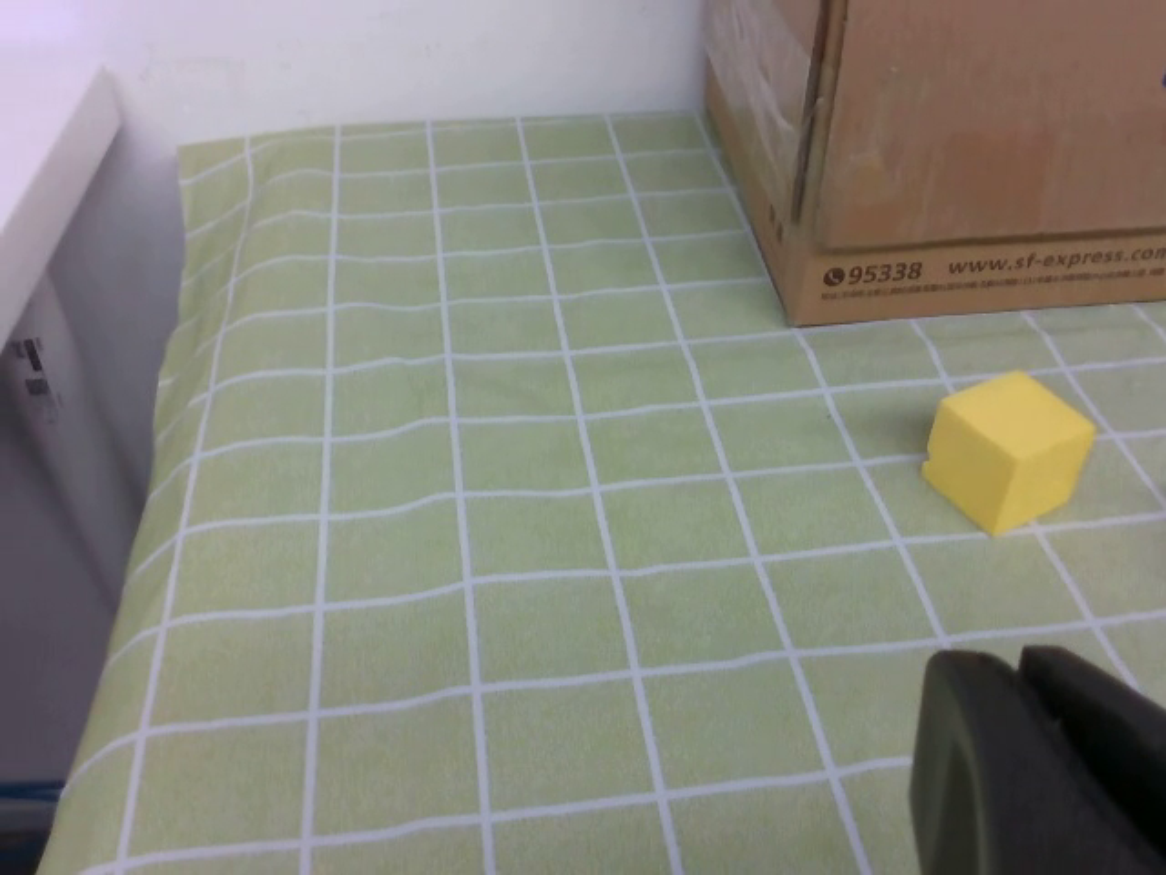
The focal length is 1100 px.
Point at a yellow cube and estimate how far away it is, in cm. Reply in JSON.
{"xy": [1006, 447], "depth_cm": 35.8}
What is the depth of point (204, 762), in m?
0.317
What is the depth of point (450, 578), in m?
0.366
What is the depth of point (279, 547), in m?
0.378
